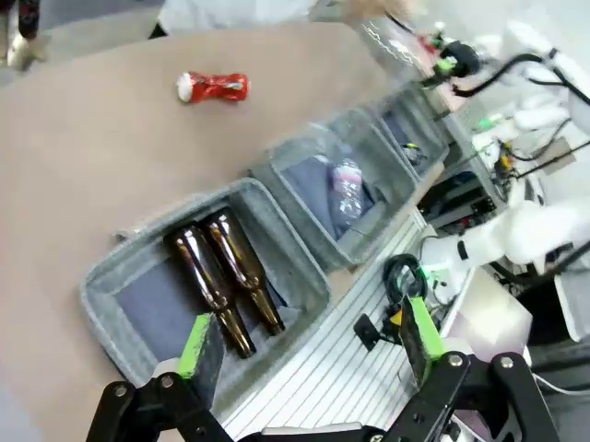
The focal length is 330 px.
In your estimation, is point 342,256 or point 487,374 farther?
point 342,256

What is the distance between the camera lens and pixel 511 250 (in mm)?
737

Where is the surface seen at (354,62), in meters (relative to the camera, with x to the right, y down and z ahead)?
(0.176, -0.491, 0.909)

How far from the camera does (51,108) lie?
377mm

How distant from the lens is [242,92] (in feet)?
1.84

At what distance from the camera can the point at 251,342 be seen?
1.419 feet

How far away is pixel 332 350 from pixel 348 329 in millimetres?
71

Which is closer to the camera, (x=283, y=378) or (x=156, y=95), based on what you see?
(x=156, y=95)

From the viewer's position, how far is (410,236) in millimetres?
1024

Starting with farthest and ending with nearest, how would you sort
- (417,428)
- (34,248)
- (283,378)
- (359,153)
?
(359,153)
(283,378)
(34,248)
(417,428)

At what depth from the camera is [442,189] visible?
7.356 ft

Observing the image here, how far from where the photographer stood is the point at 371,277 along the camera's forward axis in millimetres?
864

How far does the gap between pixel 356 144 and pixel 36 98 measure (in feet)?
2.02

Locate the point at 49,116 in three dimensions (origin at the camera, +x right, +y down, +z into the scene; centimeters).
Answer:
(-35.8, -15.9, 37.3)

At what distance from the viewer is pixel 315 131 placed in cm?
58.7

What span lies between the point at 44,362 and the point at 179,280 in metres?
0.21

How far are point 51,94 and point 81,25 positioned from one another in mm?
1410

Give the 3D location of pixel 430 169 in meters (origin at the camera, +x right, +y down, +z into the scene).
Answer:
(0.338, -0.140, 0.780)

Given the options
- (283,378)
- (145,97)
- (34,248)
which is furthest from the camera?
(283,378)

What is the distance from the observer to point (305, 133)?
54.9cm

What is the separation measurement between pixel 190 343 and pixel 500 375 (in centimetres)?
10.7

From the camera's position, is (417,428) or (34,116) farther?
(34,116)

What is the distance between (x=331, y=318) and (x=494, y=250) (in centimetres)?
50.0
